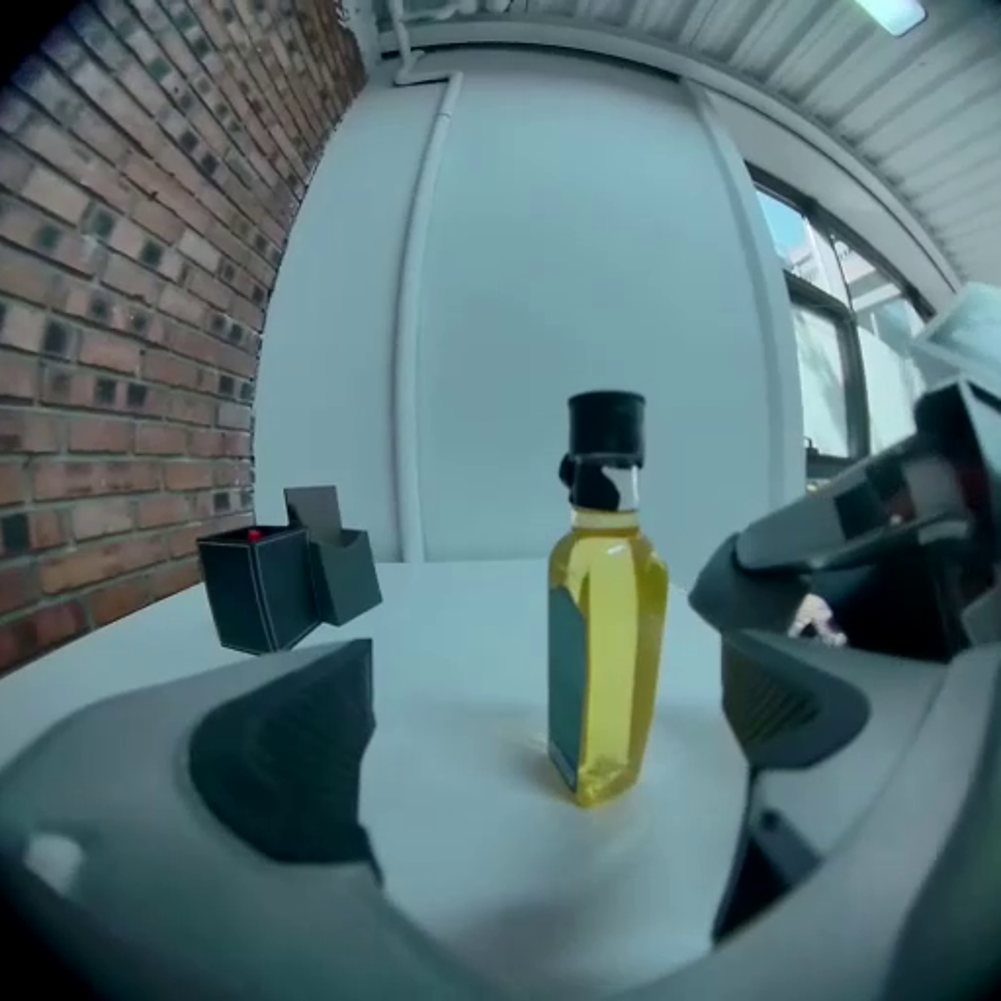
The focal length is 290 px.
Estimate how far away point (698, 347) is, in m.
0.588
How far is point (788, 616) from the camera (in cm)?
10.9
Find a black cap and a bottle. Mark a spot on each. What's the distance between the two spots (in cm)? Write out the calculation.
Black cap: pixel (605, 419), depth ≈ 11.0 cm
Bottle: pixel (605, 575), depth ≈ 10.6 cm
Difference in the image plane ≈ 5.9 cm
Depth difference = 11.0 - 10.6 = 0.4 cm
Straight-line distance = √(difference in the image plane² + depth difference²) = √(5.9² + 0.4²) = 5.9 cm
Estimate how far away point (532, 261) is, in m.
0.541
